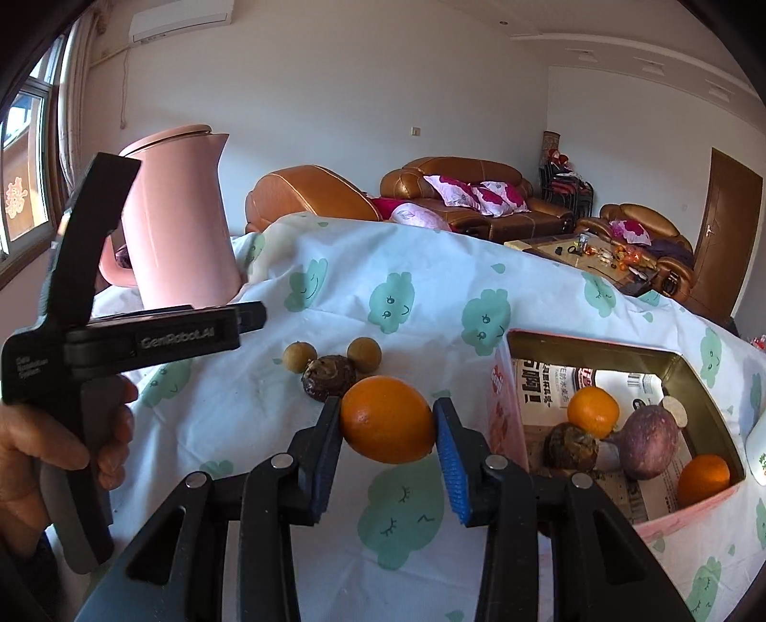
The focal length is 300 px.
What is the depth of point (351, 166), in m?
2.230
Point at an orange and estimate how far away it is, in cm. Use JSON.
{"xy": [387, 419], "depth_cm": 10.1}
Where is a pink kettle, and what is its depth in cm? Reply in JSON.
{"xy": [174, 219], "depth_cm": 22.7}
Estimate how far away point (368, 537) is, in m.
0.121
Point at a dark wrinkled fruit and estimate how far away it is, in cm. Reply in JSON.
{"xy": [328, 376], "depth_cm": 19.3}
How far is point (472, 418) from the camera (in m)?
0.188
